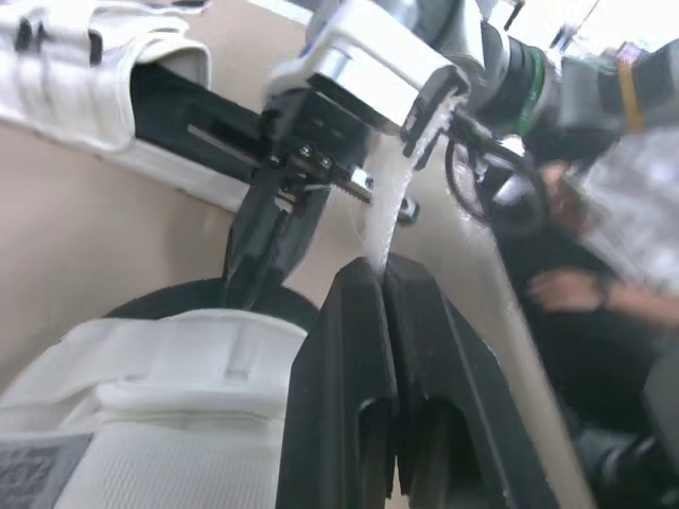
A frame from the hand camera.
Behind pixel 220,466, at a greater camera distance, sits pixel 19,119, by 139mm.
The photo places pixel 100,73 at a depth of 212mm.
Between pixel 100,73 and pixel 471,360, the distance is 233mm.
When pixel 471,360 and pixel 195,124 are compared by distance to the camera, the closer is pixel 471,360.
The straight-line distance between pixel 195,124 and pixel 220,466 is 148mm.
The distance from pixel 19,119 to pixel 265,264 is 178mm.
In camera coordinates, pixel 265,264 has a depth of 178mm.
The camera's distance to pixel 284,237 comes out to 184mm.
